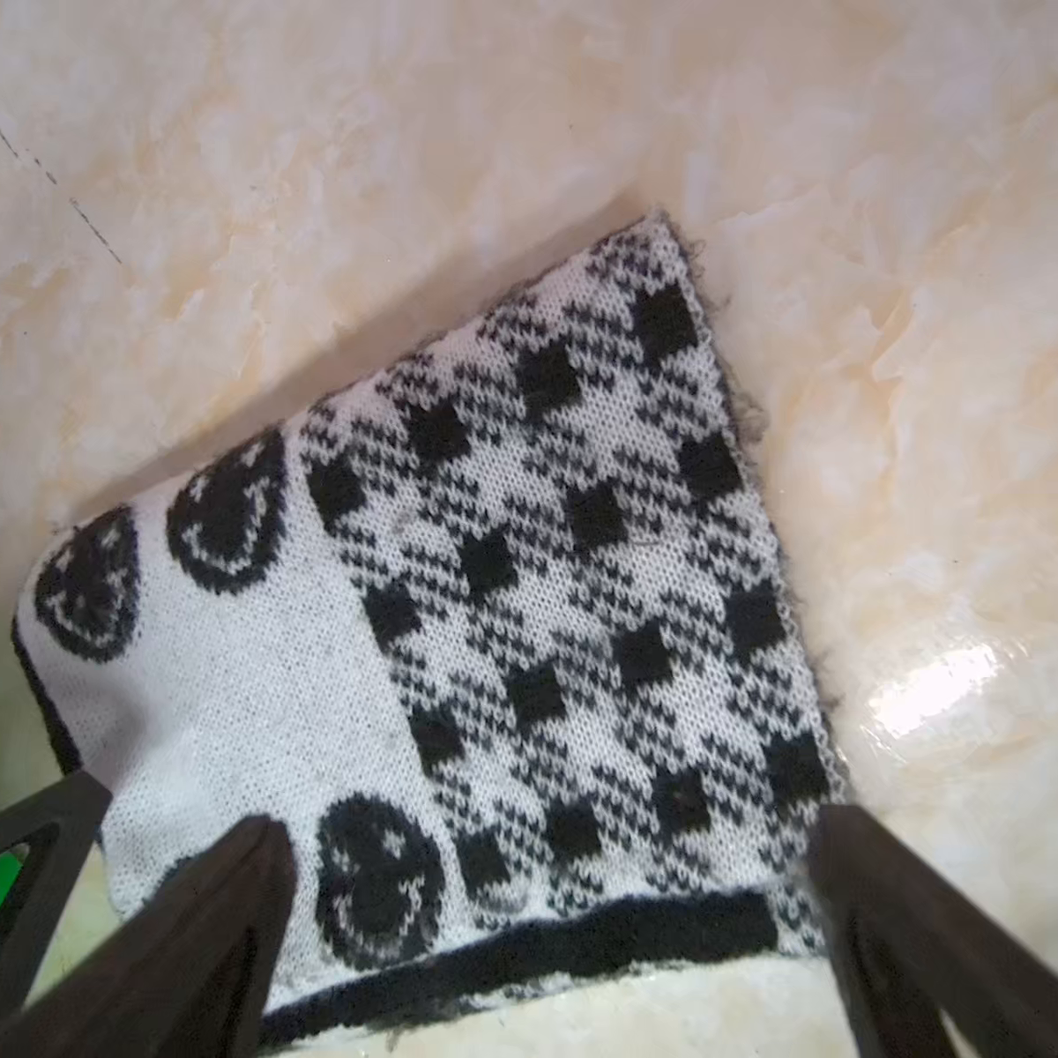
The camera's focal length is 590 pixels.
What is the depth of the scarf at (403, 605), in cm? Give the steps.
Real size ≈ 22.1 cm
Opposite edges: (333, 393), (533, 997)
Apparent size = √((533 - 333)² + (997 - 393)²) = 636 px
Distance from the camera = focal length × real size / apparent size = 590 × 22.1 / 636 = 20.5 cm
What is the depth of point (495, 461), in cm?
19.8
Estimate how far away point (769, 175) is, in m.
0.210
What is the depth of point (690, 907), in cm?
20.3
